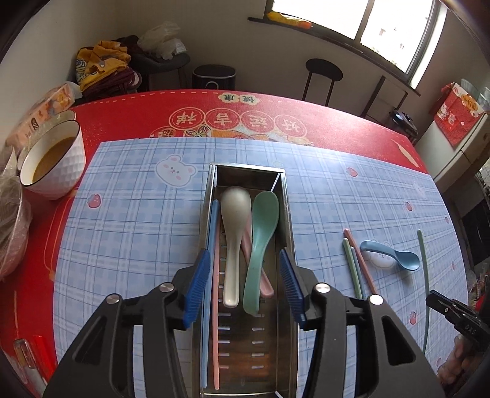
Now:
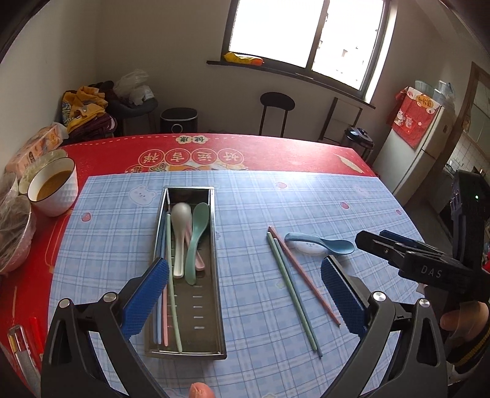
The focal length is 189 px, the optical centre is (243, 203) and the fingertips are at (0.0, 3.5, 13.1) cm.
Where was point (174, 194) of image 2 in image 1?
[225, 174]
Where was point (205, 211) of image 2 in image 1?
[273, 205]
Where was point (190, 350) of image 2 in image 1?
[245, 391]
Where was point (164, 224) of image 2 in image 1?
[212, 219]
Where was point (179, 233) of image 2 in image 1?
[233, 236]
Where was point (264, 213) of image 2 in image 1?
[338, 209]
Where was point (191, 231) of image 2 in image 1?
[251, 233]
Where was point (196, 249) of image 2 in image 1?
[262, 266]
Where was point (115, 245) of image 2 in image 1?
[135, 248]
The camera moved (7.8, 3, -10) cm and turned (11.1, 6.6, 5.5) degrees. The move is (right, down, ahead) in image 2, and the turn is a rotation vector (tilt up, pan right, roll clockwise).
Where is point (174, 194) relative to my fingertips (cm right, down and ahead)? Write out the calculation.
Same point in image 1: (225, 174)
Lens distortion: too large to triangulate
Depth by eye ≈ 33.9 cm
Right of the camera ≈ -13.1 cm
Down from the camera ≈ -1.6 cm
From the fingertips = (right, down, depth) - fingertips = (-13.1, -1.6, 33.9) - (0.0, 3.5, 13.1) = (-13.1, -5.1, 20.8) cm
Is that point where the fingertips would close? no
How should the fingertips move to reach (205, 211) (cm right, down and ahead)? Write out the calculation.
Same point in image 1: (273, 205)
Lens distortion: small
With the camera's turn undone = (273, 205) rotated by (-11.1, -6.6, -5.5) degrees = (253, 240)
Shift in x = 253 - 205 = 48 px
Pixels from centre = 253 - 243 = 10 px
Depth = (focal length × move right - pixels from centre × move ahead) / shift = (189 × 7.8 - 10 × (-10)) / 48 = (1474.2 - (-100)) / 48 = 1574.2 / 48 = 32.8 cm
Right of the camera = (x - centre x) × depth / focal length = (205 - 243) × 32.8 / 189 = -6.6 cm
Down from the camera = (y - centre y) × depth / focal length = (211 - 203) × 32.8 / 189 = 1.4 cm
From the fingertips = (right, down, depth) - fingertips = (-6.6, 1.4, 32.8) - (0.0, 3.5, 13.1) = (-6.6, -2.1, 19.7) cm
Is that point where the fingertips would close? no
